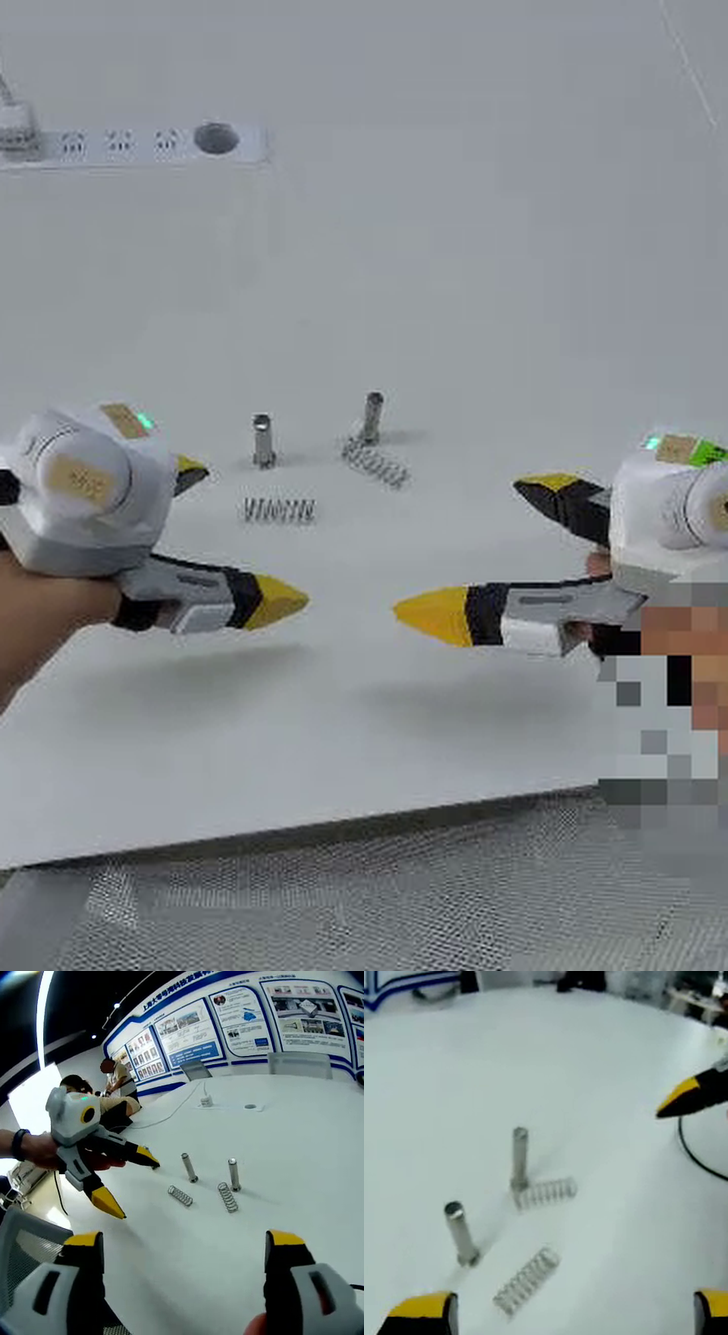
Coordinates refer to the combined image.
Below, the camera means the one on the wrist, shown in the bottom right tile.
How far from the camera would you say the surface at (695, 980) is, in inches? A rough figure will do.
Roughly 147 in
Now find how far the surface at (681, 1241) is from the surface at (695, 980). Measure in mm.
Roughly 5389 mm
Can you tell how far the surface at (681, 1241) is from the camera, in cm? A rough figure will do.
Roughly 20 cm
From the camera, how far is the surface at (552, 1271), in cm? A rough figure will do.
Roughly 18 cm
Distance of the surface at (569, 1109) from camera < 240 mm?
Nope
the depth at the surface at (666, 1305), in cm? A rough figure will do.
Roughly 16 cm
